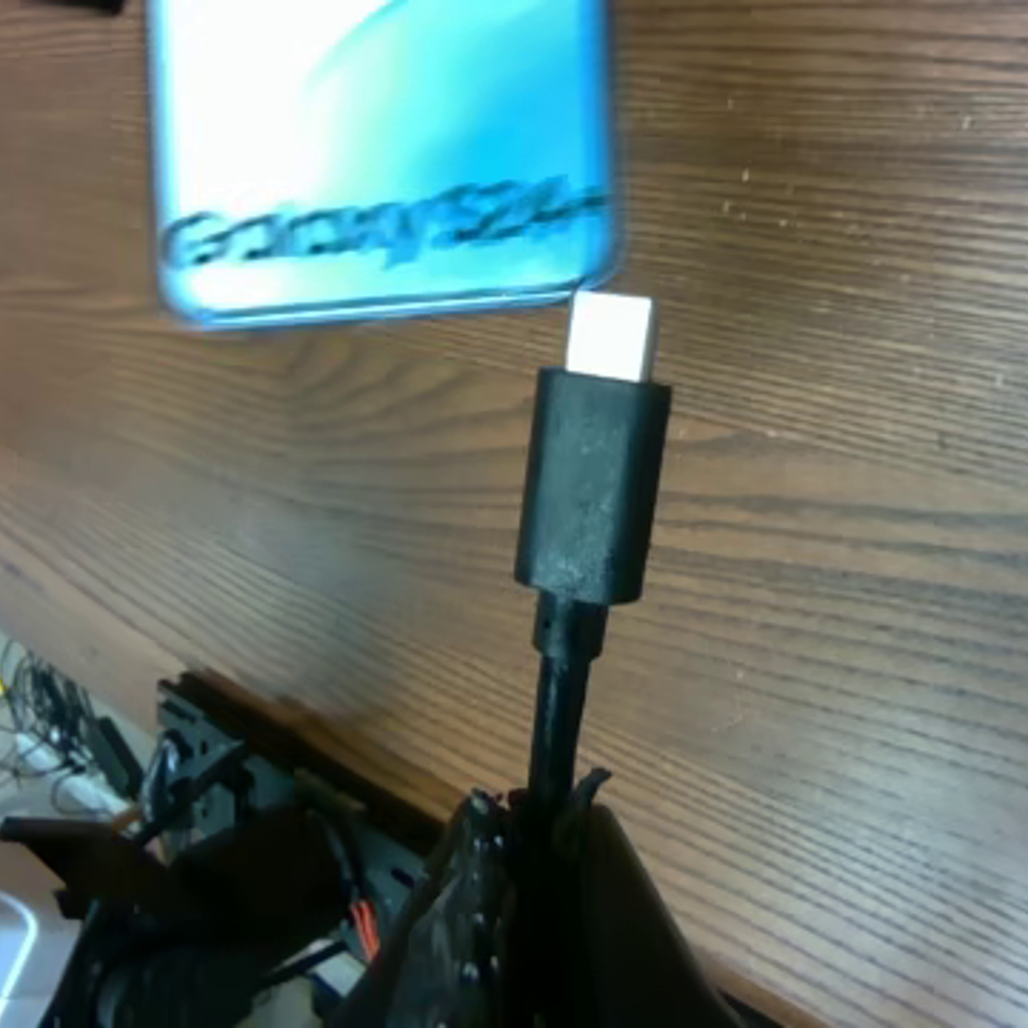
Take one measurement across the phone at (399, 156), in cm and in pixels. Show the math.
Real size ≈ 7.4 cm
Edges: (154, 165), (613, 149)
Size in pixels = √((613 - 154)² + (165 - 149)²) = 459 px
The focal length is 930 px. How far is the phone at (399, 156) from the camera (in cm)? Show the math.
Depth = focal length × real size / size in pixels = 930 × 7.4 / 459 = 15.0 cm
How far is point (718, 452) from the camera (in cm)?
30.9
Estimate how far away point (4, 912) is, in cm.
28.7
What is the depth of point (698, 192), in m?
0.298
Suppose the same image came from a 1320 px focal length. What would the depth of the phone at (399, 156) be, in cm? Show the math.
Depth = focal length × real size / size in pixels = 1320 × 7.4 / 459 = 21.3 cm
